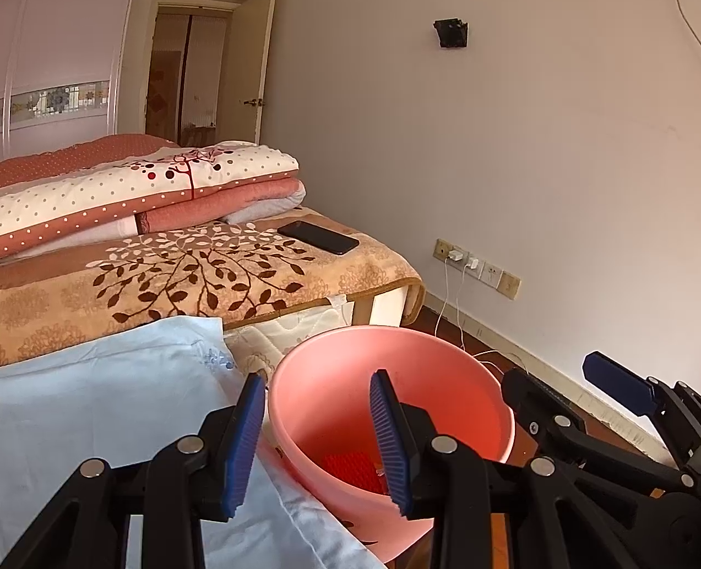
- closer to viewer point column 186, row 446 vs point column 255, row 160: point column 186, row 446
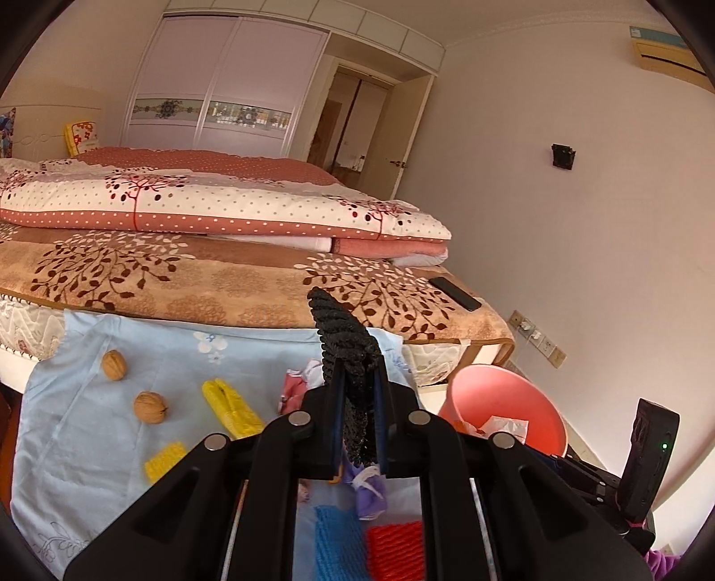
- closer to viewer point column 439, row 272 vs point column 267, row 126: point column 439, row 272
